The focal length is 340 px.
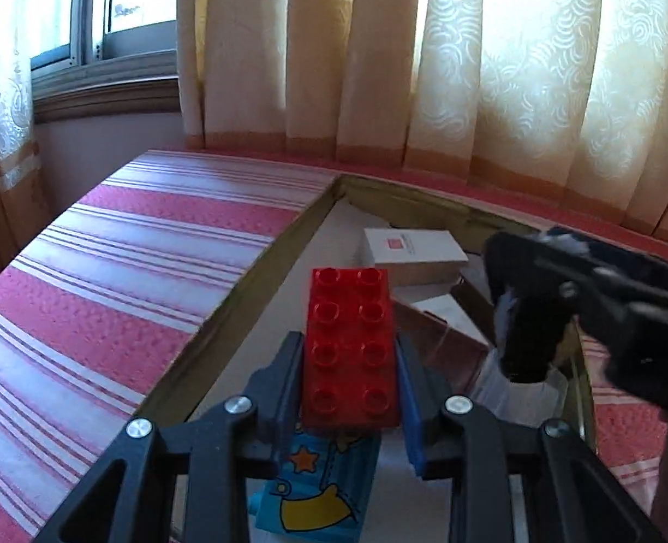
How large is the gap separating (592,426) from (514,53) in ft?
1.403

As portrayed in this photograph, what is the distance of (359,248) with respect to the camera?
269 millimetres

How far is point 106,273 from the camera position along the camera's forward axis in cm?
23.3

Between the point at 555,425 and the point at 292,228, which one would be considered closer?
the point at 555,425

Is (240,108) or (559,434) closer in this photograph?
(559,434)

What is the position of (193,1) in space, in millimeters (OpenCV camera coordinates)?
(-192, -352, 303)

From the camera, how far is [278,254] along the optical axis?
0.211 metres

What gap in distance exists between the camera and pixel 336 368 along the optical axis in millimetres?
103

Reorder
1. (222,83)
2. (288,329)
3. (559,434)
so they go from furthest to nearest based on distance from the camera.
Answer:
(222,83), (288,329), (559,434)

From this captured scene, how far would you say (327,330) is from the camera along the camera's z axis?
112 millimetres

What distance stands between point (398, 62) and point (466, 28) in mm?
94

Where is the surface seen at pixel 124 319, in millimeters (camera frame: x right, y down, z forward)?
(-148, 35, 201)

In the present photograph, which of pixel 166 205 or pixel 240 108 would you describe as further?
pixel 240 108

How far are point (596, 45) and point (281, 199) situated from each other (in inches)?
17.85

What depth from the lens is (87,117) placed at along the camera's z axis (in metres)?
0.461

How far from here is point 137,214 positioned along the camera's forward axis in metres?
0.302

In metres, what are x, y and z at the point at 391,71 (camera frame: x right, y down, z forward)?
(0.066, -0.238, 0.343)

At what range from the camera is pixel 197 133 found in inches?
17.20

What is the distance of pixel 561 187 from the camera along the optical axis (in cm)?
40.4

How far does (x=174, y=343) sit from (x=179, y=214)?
0.163 m

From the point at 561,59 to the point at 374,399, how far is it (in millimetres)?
444

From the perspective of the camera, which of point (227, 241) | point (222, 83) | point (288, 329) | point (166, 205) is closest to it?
point (288, 329)
